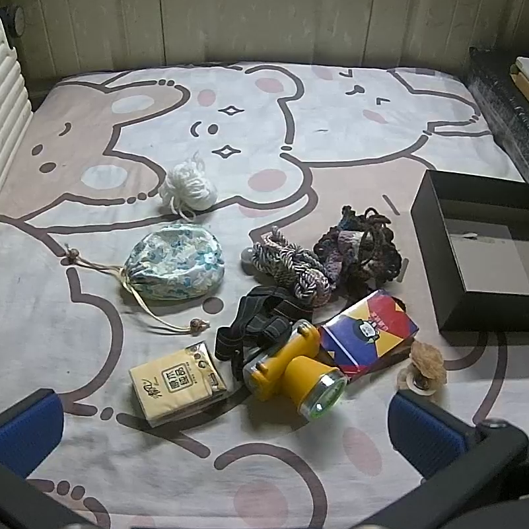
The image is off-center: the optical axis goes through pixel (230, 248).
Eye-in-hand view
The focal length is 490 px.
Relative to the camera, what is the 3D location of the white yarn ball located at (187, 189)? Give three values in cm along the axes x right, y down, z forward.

(-4.1, -10.0, 55.1)

